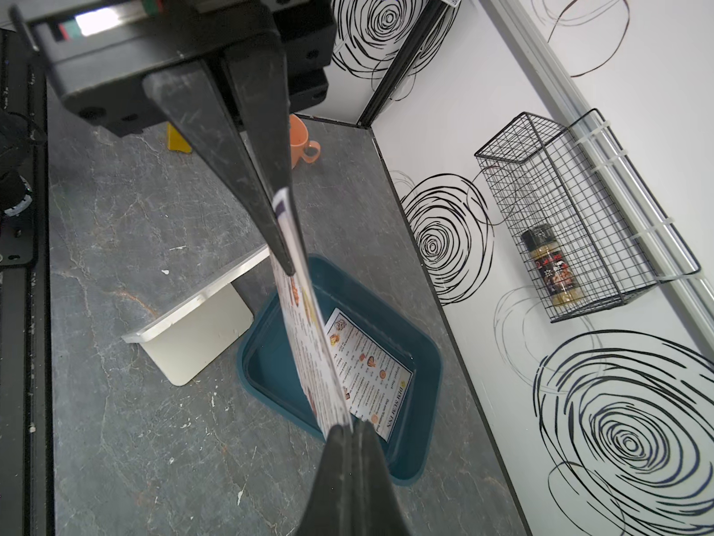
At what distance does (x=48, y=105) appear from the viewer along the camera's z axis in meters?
0.480

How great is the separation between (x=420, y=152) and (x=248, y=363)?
2.157 ft

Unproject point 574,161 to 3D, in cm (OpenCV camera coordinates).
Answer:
(36.4, -16.7, 50.8)

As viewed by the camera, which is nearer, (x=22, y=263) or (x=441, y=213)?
(x=22, y=263)

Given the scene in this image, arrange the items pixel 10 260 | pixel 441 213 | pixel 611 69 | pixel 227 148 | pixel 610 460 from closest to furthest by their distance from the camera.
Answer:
1. pixel 227 148
2. pixel 10 260
3. pixel 611 69
4. pixel 610 460
5. pixel 441 213

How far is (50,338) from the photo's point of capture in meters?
0.383

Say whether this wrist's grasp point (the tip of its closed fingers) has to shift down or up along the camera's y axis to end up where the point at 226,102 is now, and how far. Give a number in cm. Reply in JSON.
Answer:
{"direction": "up", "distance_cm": 10.8}

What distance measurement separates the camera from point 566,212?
52.5cm

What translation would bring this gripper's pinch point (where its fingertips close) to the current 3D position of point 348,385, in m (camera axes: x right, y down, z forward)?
(-0.014, 0.150, 0.453)

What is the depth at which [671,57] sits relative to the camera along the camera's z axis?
429mm

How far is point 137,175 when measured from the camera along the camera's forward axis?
510 millimetres

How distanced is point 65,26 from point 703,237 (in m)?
0.650

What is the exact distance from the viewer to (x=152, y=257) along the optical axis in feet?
1.550

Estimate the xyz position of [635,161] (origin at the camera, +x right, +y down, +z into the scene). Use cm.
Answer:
(42.5, -15.2, 46.6)

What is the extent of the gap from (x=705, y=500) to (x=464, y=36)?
88.5cm

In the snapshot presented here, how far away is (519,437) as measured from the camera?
2.165 feet

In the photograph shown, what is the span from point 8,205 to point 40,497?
0.338m

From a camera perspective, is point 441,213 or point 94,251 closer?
point 94,251

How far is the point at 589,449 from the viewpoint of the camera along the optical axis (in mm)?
561

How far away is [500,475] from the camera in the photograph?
650 mm

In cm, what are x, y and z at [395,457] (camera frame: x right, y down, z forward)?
(6.7, 31.3, 53.5)

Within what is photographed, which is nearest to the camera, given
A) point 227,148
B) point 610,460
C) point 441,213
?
point 227,148

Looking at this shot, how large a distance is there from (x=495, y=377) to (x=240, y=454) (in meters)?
0.553

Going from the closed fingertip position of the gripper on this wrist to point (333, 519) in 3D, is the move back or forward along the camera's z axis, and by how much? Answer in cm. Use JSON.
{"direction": "back", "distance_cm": 3.6}

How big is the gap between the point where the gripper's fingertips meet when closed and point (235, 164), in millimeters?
96

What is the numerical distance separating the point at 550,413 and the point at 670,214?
389mm

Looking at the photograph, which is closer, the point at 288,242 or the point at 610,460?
the point at 288,242
